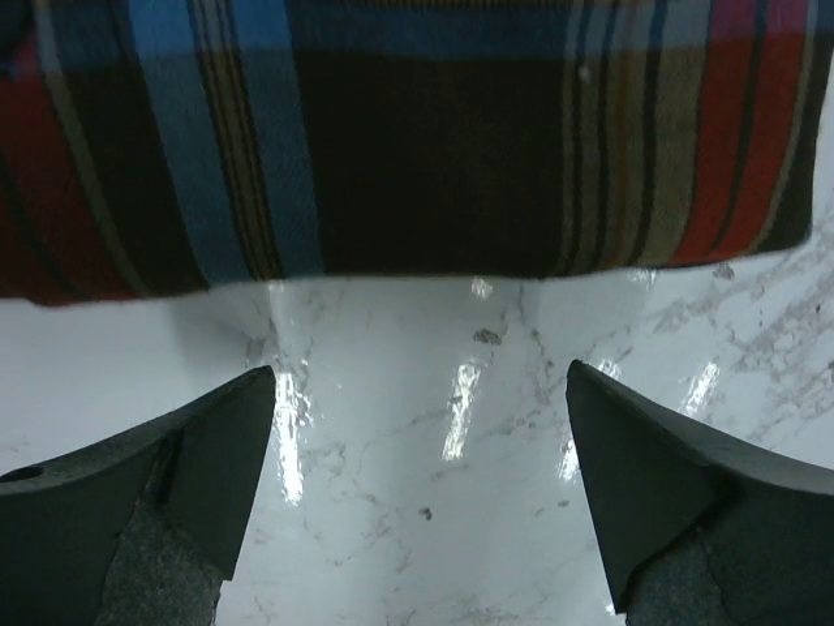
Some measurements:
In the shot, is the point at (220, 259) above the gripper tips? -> Yes.
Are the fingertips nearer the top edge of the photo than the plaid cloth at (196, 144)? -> No.
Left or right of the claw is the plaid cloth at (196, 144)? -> Left.
